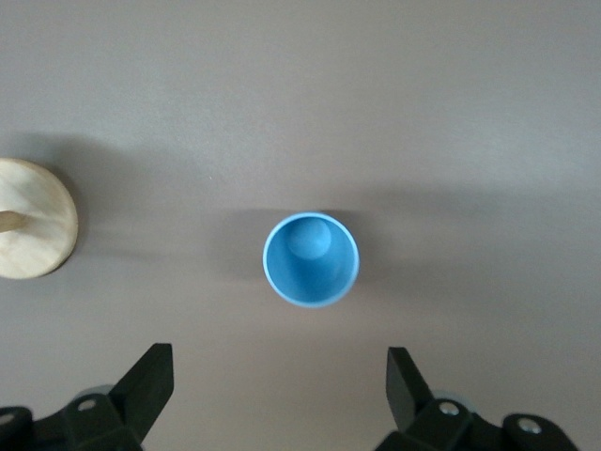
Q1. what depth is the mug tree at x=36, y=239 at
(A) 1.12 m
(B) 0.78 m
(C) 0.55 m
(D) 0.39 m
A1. (D) 0.39 m

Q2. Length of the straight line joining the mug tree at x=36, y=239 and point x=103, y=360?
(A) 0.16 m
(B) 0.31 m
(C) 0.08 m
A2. (A) 0.16 m

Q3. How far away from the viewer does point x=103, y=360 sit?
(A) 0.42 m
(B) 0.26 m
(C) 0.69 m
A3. (A) 0.42 m

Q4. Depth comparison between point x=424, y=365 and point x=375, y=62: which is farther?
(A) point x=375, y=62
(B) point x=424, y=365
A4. (B) point x=424, y=365

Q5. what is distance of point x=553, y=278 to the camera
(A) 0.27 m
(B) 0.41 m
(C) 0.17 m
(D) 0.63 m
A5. (B) 0.41 m

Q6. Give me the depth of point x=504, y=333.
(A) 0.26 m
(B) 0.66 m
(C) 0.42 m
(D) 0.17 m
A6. (C) 0.42 m

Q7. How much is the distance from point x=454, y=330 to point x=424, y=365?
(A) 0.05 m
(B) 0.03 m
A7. (A) 0.05 m

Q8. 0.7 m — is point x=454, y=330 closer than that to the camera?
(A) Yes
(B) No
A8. (A) Yes

